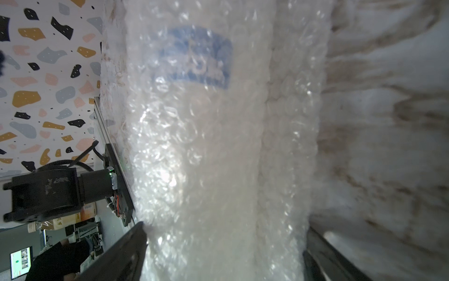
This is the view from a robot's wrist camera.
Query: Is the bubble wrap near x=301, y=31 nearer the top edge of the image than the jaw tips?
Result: Yes.
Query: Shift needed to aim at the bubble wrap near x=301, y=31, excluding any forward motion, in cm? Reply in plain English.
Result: Move the gripper 4.4 cm to the right and 9.9 cm up.
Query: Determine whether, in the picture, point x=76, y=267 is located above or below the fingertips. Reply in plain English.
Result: Point x=76, y=267 appears below the fingertips in the picture.
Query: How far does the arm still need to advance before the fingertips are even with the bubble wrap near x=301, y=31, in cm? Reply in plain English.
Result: About 4.1 cm, forward only.
